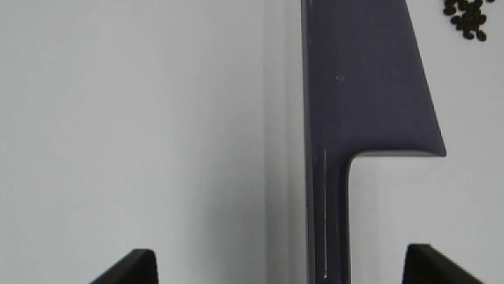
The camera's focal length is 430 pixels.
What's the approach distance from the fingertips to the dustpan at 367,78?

Approximately 262 mm

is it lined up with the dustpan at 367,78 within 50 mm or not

No

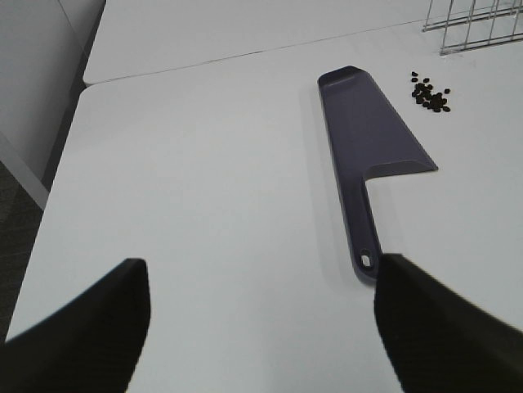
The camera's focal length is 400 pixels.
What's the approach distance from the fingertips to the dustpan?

Approximately 370 mm

